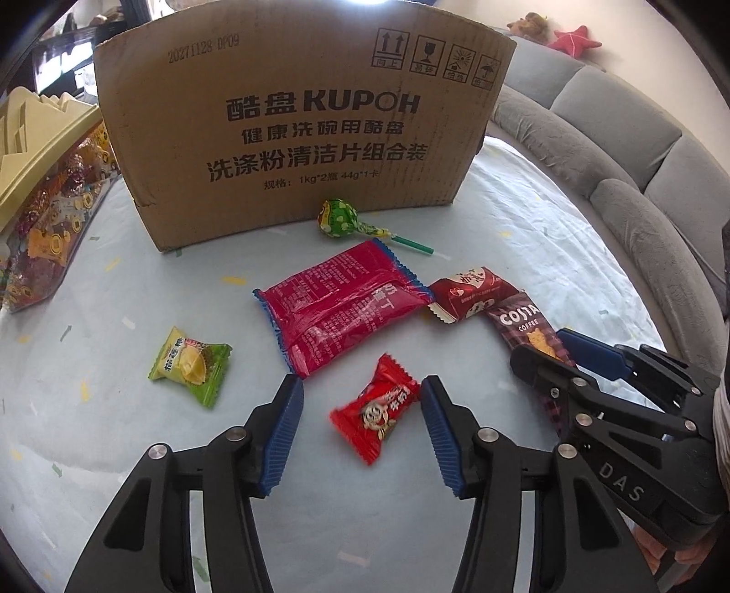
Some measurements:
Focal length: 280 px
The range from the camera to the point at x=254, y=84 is 0.09 meters.
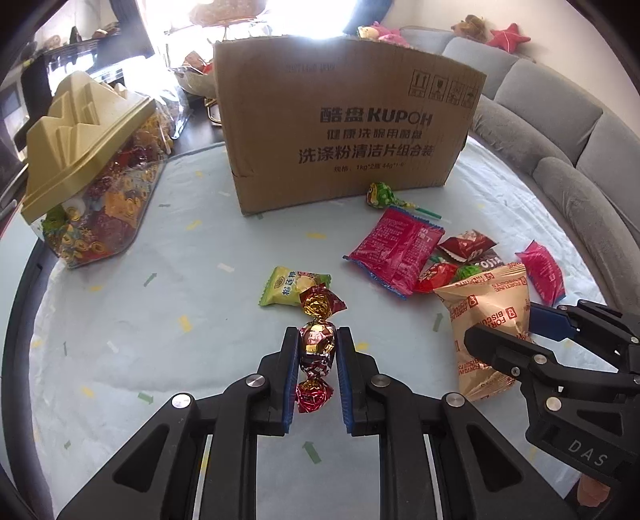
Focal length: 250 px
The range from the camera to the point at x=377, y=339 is 0.15 meters.
